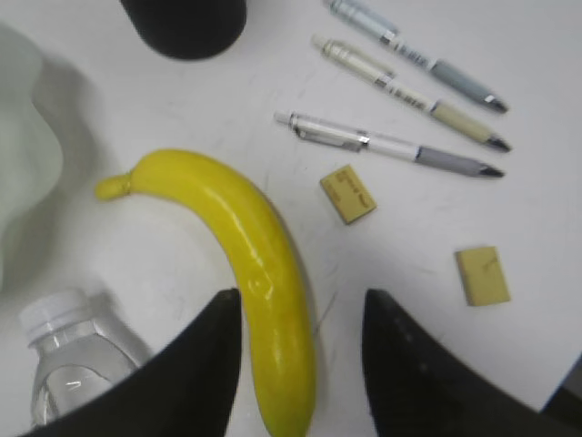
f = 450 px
From the camera's view, to catch the banana before it topples sideways into the eraser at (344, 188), put the support on its left or right side?

Right

Does the right side of the frame lie nearer to the bottle at (82, 364) than the left side does?

No

Would a person facing the camera see the banana to the left of the bottle at (82, 364)?

Yes

If y coordinates were measured upward from the bottom edge of the photo, which of the bottle at (82, 364) or the eraser would have the smaller y?

The bottle

